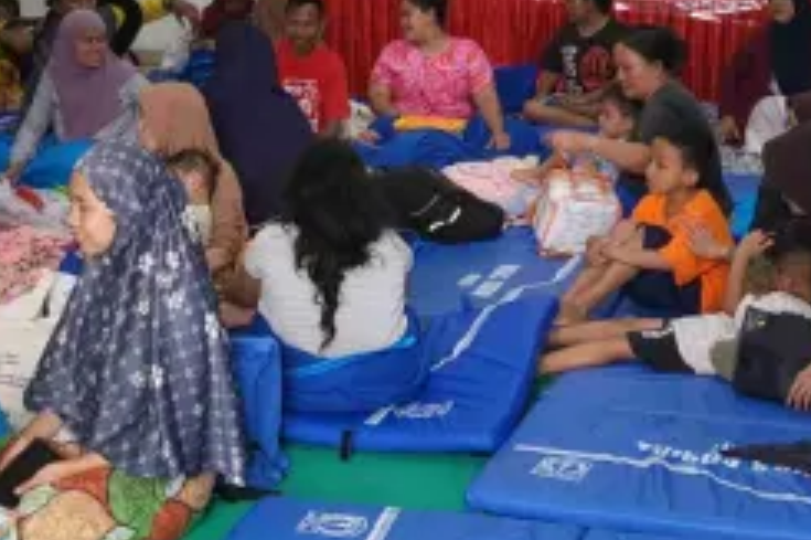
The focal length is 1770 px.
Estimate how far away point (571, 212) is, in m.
5.754
